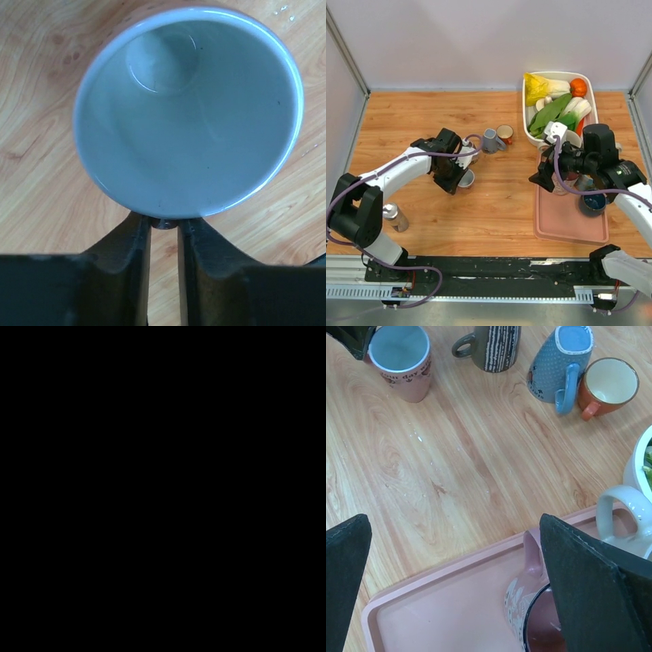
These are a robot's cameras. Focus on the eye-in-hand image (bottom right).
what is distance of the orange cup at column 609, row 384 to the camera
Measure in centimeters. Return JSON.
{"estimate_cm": 34.8}

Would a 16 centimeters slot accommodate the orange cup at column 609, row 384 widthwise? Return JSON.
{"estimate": true}

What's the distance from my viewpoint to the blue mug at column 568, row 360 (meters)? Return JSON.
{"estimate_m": 0.327}

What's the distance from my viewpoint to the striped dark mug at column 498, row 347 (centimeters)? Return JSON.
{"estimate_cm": 36.7}

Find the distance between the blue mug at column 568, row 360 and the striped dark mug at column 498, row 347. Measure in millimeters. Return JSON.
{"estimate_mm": 90}

